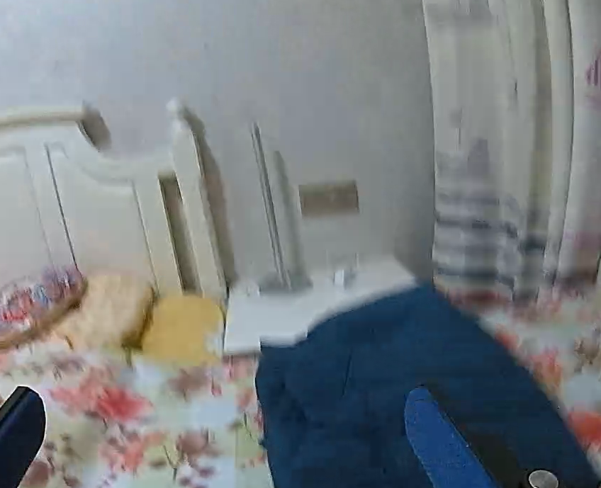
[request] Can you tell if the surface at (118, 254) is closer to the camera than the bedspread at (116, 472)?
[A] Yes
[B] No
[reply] [B]
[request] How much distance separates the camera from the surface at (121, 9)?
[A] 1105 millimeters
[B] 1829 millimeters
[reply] [A]
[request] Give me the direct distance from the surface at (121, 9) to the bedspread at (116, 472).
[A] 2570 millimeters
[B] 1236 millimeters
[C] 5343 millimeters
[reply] [B]
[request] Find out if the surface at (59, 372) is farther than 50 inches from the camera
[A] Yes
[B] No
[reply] [B]
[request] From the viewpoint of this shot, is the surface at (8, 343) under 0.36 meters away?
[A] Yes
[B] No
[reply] [B]
